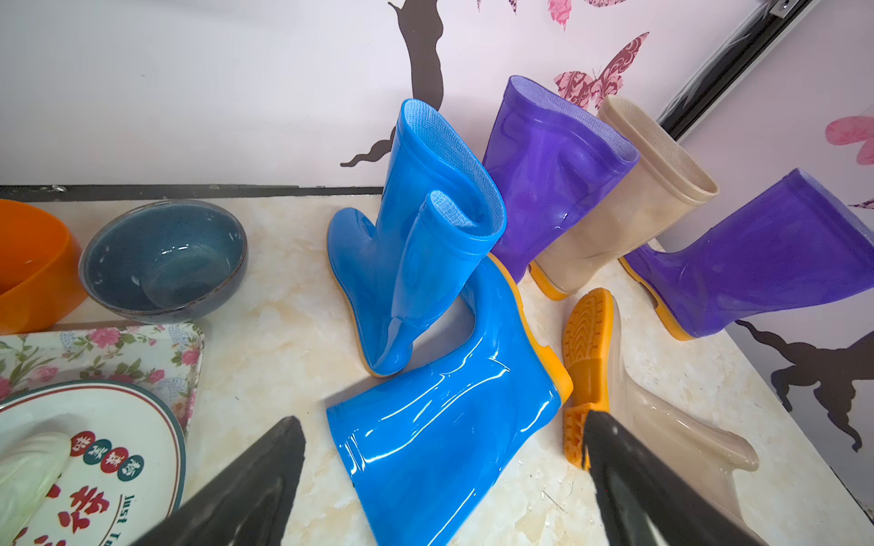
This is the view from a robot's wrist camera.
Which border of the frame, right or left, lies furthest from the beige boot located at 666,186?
left
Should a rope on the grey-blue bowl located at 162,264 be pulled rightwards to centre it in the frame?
yes
